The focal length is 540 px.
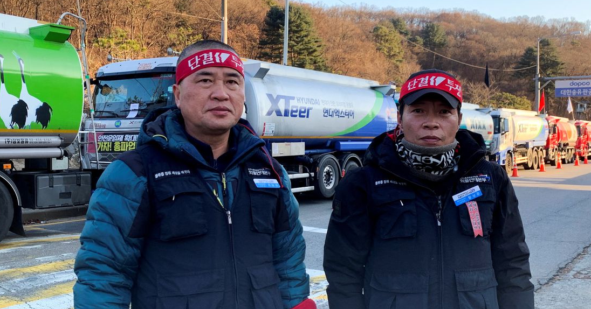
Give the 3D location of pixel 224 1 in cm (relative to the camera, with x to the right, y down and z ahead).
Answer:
(-254, -543, 1926)

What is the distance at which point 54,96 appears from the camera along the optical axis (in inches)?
302

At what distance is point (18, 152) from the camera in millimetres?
7555

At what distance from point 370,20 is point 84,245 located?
74488mm

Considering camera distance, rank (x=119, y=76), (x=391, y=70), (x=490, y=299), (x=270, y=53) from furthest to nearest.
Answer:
(x=391, y=70) → (x=270, y=53) → (x=119, y=76) → (x=490, y=299)

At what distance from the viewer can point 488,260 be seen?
2.36 meters

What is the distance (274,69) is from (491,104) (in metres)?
54.6

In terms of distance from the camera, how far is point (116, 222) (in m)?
1.93

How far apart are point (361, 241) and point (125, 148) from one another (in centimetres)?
820

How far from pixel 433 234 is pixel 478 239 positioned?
21 centimetres

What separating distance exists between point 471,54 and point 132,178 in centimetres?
8198

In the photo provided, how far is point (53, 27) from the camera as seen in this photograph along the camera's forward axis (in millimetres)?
7658

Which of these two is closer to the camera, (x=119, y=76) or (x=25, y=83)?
(x=25, y=83)

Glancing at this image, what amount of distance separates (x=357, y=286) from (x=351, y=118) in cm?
1167

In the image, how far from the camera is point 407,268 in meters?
2.28

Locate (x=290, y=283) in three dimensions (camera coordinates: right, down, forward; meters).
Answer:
(-0.02, 0.55, 2.30)

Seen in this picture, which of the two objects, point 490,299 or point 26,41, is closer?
point 490,299

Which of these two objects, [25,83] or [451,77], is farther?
[25,83]

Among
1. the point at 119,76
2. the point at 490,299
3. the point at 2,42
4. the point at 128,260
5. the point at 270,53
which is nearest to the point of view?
the point at 128,260

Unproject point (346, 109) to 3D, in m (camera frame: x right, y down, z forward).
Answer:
(1.30, -1.15, 13.72)

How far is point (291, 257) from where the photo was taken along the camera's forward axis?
2327 millimetres

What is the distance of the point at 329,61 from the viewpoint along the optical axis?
161 ft

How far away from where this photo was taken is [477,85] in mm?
61841
